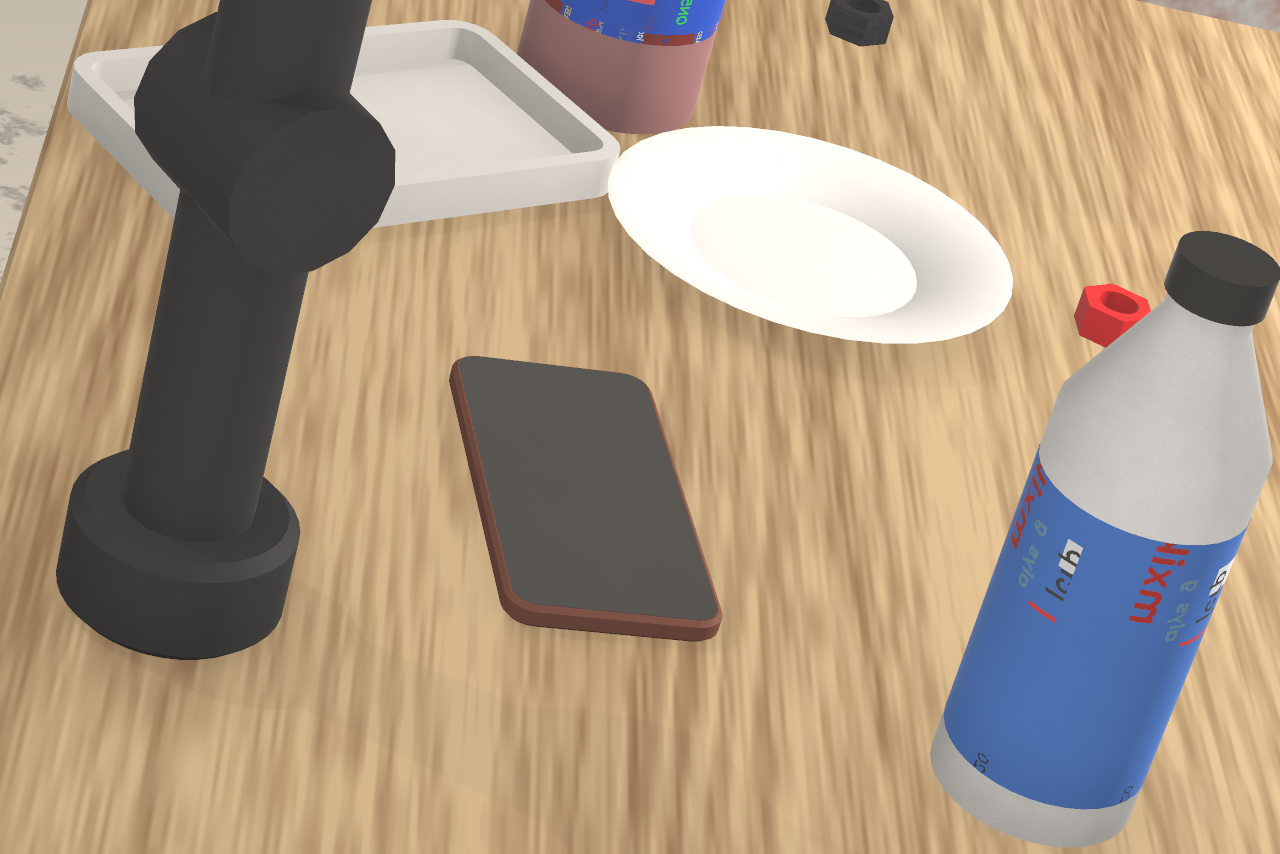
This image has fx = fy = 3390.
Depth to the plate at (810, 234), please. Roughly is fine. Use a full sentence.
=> The estimated depth of the plate at (810, 234) from the camera is 1.3 m.
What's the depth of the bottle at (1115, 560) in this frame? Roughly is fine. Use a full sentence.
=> The bottle at (1115, 560) has a depth from the camera of 1.0 m.
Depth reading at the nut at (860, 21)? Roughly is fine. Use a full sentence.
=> Along the camera's viewing axis, the nut at (860, 21) is 1.5 m out.
